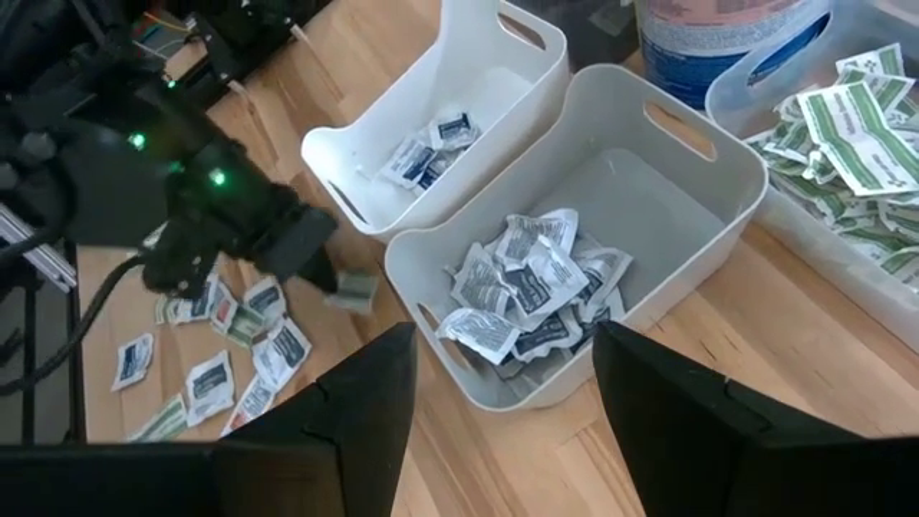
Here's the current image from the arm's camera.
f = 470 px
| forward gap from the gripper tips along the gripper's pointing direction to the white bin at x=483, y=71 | 0.345 m |
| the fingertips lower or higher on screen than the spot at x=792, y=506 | higher |
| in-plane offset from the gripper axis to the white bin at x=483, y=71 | 0.002 m to the right; 0.066 m up |
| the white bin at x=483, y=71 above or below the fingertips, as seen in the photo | above |
